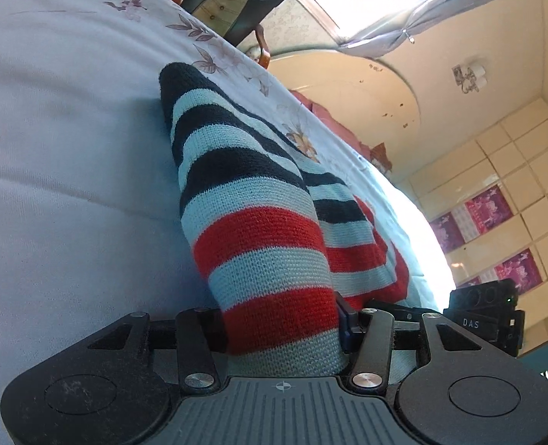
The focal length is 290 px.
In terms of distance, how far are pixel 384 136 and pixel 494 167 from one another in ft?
4.787

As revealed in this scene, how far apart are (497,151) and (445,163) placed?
67.0 centimetres

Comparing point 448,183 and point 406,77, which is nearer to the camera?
point 406,77

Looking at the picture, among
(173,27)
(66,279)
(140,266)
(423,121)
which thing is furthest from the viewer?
(423,121)

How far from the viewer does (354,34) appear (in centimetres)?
151.6

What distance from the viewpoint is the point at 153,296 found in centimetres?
11.3

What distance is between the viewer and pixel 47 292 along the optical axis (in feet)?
0.251

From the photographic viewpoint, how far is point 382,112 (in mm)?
2081

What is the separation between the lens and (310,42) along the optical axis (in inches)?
59.78

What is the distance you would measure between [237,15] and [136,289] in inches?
58.08

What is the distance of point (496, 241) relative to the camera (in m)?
2.350

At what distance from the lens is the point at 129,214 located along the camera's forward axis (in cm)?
12.2

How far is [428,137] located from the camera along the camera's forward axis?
8.148 ft

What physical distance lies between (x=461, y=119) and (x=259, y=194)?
10.142ft

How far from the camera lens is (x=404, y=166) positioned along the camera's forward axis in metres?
2.839

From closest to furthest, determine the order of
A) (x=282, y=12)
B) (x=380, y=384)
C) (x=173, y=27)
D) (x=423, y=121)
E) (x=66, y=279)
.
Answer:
(x=380, y=384)
(x=66, y=279)
(x=173, y=27)
(x=282, y=12)
(x=423, y=121)

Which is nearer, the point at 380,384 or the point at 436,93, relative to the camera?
the point at 380,384

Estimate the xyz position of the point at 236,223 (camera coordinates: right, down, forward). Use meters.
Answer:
(-0.013, 0.000, 0.102)

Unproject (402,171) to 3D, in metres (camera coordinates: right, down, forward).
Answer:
(1.406, -0.568, 2.908)

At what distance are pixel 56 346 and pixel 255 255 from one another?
0.080 meters

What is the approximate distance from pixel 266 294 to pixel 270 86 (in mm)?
315

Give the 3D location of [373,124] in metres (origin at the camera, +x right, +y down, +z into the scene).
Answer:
(0.809, -0.814, 2.185)

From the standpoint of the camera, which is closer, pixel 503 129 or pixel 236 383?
pixel 236 383
